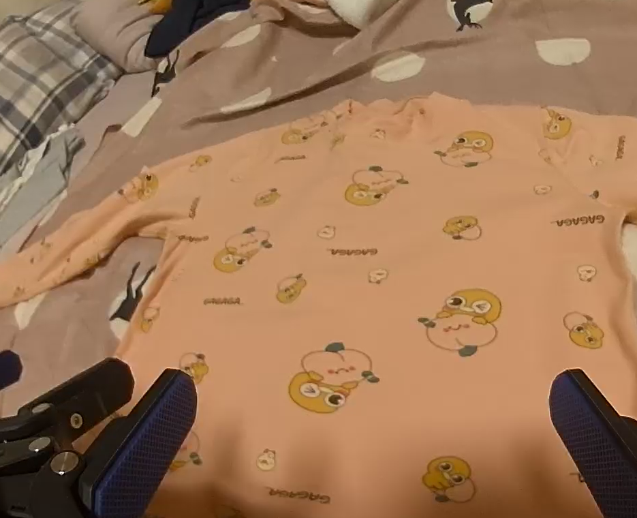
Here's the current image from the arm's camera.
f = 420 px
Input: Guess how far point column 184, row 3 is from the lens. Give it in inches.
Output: 26.0
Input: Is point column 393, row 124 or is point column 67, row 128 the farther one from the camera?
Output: point column 67, row 128
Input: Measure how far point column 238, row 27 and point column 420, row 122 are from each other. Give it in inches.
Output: 16.3
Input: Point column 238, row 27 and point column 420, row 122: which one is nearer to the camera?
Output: point column 420, row 122
